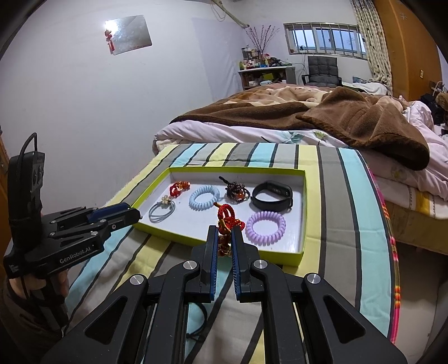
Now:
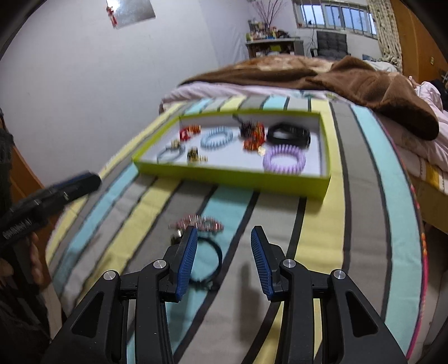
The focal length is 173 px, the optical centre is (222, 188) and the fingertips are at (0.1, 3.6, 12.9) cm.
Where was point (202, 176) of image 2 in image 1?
[189, 241]
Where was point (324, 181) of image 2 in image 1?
[297, 255]
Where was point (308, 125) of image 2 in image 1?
[292, 184]
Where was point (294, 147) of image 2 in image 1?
[276, 212]
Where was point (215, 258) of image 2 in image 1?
[201, 316]
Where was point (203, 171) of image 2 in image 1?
[189, 238]
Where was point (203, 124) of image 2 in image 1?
[193, 179]
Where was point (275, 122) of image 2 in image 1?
[260, 181]
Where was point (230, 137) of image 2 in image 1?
[216, 198]
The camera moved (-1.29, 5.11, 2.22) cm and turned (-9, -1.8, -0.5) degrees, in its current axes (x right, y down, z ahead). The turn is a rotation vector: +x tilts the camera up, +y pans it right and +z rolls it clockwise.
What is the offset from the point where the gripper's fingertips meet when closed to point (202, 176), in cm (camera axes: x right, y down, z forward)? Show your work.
Same point in image 1: (189, 241)
Lens distortion: too large to triangulate
Depth: about 20.6 cm
Right of the camera = (x - centre x) * depth / focal length = (202 - 222) * 20.6 / 173 = -2.4 cm
Down from the camera = (y - centre y) * depth / focal length = (176 - 188) * 20.6 / 173 = -1.4 cm
Offset = (right, down, depth) - fingertips = (-2.4, -1.4, 20.6) - (0.1, 3.6, 12.9) = (-2.5, -5.0, 7.7) cm
If I closed now, would that point be between the fingertips? no
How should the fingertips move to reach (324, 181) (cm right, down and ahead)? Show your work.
Same point in image 1: (297, 255)
Lens distortion: too large to triangulate
Depth: about 14.1 cm
Right of the camera: about 9.5 cm
Down from the camera: about -0.6 cm
Offset = (right, down, depth) - fingertips = (9.5, -0.6, 14.1) - (0.1, 3.6, 12.9) = (9.4, -4.2, 1.2) cm
If I closed now, would that point be between the fingertips? no
